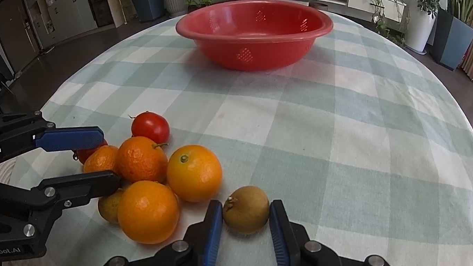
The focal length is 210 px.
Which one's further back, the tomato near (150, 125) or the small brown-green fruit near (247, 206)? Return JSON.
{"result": "tomato"}
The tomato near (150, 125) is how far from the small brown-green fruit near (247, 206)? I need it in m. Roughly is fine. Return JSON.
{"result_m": 0.10}
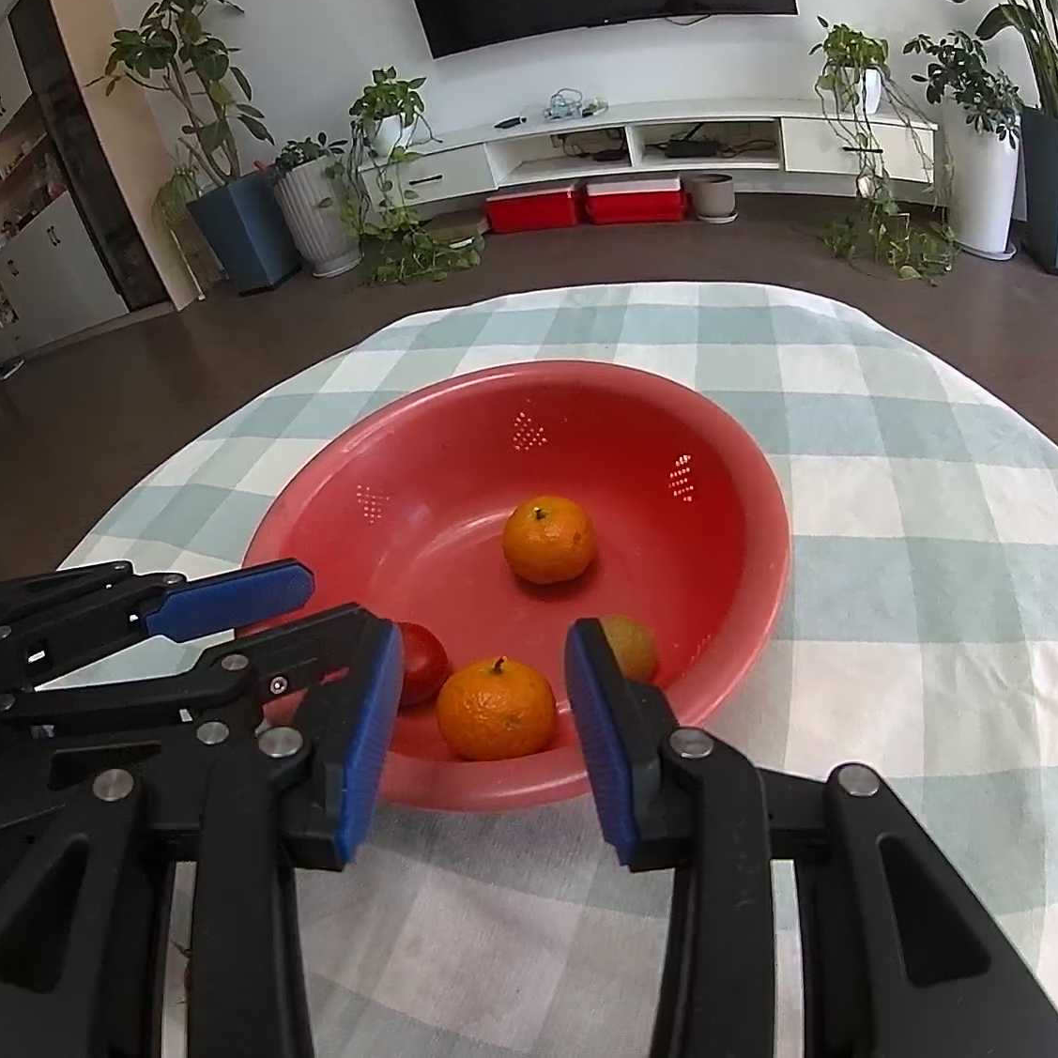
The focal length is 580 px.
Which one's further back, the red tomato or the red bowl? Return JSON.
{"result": "red bowl"}
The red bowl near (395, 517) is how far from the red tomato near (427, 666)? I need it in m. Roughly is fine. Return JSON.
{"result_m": 0.08}
